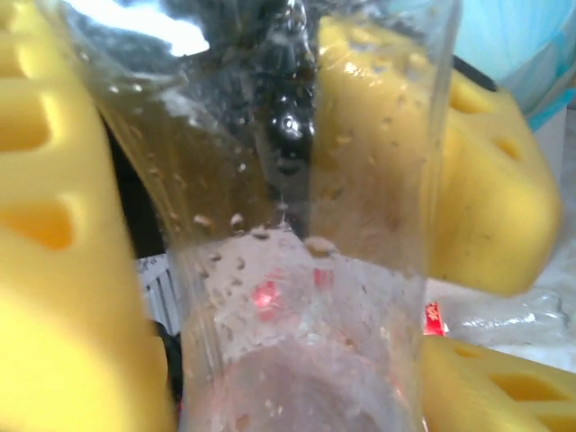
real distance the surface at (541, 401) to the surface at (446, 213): 1.5in
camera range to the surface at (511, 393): 2.7in
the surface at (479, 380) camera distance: 2.7in
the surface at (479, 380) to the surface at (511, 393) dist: 0.3in
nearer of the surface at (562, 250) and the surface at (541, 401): The surface at (541, 401)
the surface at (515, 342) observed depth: 15.2in
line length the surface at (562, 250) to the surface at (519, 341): 5.5in
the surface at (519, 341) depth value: 15.1in
